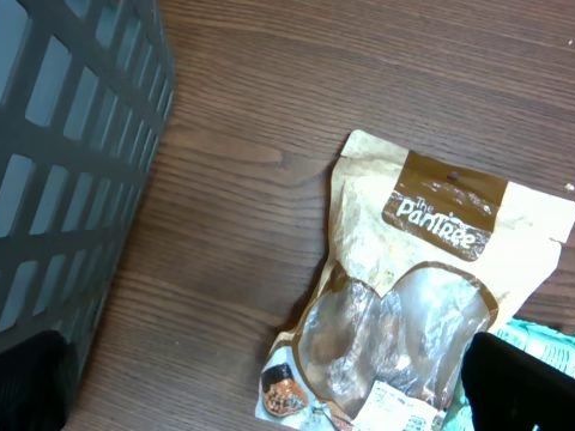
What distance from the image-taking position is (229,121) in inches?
11.92

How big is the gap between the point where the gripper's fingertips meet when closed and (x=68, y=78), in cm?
12.2

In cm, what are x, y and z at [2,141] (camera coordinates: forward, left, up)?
(11.5, 9.0, 2.3)

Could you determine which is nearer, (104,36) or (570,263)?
(104,36)

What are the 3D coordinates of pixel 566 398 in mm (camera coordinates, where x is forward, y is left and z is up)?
(67, -46, -30)

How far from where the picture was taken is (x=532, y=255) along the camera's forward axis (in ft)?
0.89

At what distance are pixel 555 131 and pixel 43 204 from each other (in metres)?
0.35

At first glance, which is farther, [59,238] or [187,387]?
[187,387]

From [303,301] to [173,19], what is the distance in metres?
0.25

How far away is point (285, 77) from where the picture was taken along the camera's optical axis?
1.003 feet

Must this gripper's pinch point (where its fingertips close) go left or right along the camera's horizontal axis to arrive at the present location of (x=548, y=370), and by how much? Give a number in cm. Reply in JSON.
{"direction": "right", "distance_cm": 5.7}

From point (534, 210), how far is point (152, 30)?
267 millimetres

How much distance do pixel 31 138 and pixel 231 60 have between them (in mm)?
205

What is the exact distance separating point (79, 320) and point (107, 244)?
0.167 ft

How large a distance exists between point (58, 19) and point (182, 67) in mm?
186

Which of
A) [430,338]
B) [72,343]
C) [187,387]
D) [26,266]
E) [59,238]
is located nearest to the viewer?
[26,266]

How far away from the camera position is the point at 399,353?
26.9 cm

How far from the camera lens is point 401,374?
27.0cm

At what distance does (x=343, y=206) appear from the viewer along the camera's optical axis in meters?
0.28

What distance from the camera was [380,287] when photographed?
267 mm

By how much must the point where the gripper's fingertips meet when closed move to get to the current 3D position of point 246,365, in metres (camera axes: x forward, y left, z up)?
(0.203, 0.024, -0.082)

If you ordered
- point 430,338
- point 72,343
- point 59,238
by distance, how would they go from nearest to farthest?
point 59,238 < point 72,343 < point 430,338

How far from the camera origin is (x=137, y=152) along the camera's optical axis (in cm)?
24.9

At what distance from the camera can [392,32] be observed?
0.31 metres

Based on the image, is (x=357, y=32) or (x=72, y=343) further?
(x=357, y=32)

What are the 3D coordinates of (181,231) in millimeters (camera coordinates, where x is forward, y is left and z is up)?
(299, 83, -13)

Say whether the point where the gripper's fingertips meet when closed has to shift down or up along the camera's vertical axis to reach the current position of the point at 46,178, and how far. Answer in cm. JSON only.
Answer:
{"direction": "up", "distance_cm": 4.8}
